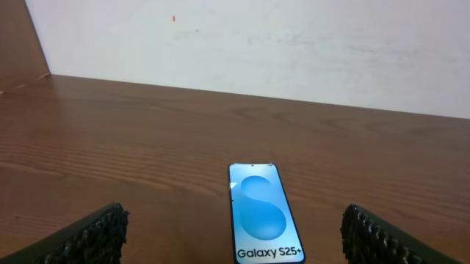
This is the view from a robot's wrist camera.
Operator: Determine the left-right offset of the phone at x=265, y=234 from the fingertips. (in centimetres) Use signs: + is right.
Robot: 3.3
Operator: how far in front of the tool tip is the phone at x=265, y=234, along the approach
(in centimetres)
Robot: 12.1
Operator: Which vertical adjustment, up or down in the camera picture, aims the jaws straight at the phone at x=265, y=234?
Robot: down
